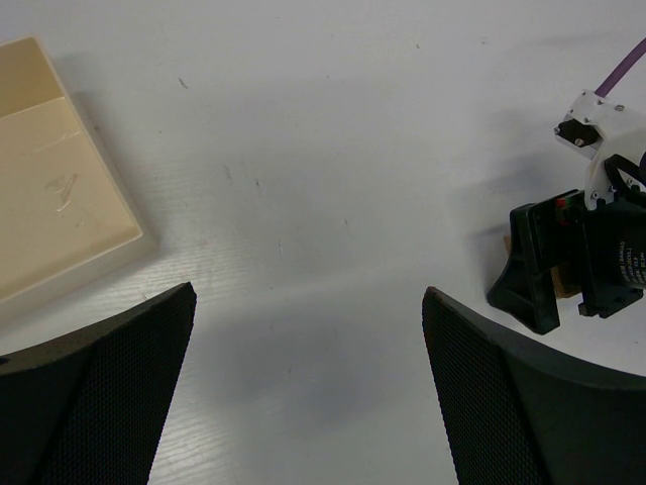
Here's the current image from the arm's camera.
* **the flat pale tan board at <50, 182>/the point at <411, 343> farther from lens:** point at <411, 343>
* **the point at <59, 313>/the point at <530, 20> farther from lens:** point at <530, 20>
* **the point at <384, 203> depth (from camera) (m):** 0.372
